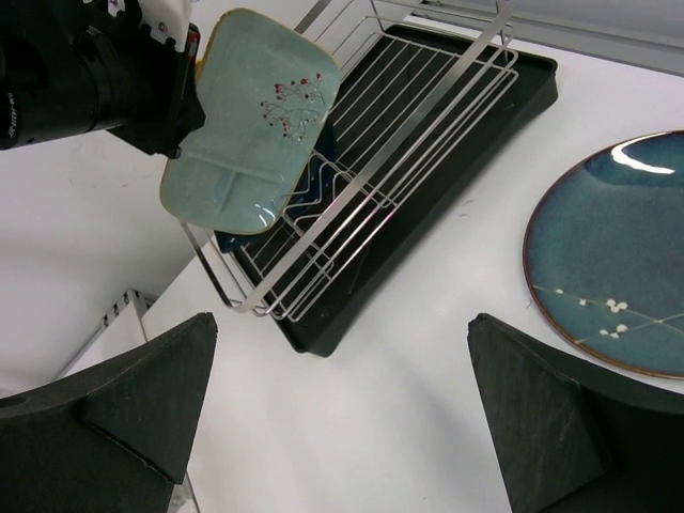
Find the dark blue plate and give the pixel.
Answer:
(243, 241)

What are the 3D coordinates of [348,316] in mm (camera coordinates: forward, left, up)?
(467, 1, -61)

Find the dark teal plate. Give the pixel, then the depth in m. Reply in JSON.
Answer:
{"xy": [615, 267], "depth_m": 0.354}

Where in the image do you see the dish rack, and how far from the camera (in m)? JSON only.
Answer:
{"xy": [374, 160], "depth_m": 0.381}

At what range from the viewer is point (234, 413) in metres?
0.528

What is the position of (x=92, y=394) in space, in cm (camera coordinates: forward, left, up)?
(7.9, 4.9, -2.5)

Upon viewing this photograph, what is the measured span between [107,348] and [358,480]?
55.5cm

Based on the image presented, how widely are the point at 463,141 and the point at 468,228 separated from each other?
0.094m

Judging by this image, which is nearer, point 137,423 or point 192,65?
point 137,423

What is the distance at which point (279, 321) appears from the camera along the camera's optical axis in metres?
0.482

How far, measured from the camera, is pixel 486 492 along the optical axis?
34.3 cm

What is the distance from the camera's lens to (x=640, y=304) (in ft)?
1.092

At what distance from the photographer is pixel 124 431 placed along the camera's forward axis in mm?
87

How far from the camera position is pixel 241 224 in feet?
1.559

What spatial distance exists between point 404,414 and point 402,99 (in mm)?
375

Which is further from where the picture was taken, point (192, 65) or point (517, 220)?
point (517, 220)

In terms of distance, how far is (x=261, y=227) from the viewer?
487 mm

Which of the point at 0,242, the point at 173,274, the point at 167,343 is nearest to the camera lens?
the point at 167,343

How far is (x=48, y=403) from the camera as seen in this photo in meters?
0.073

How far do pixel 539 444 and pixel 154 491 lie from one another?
9.2cm
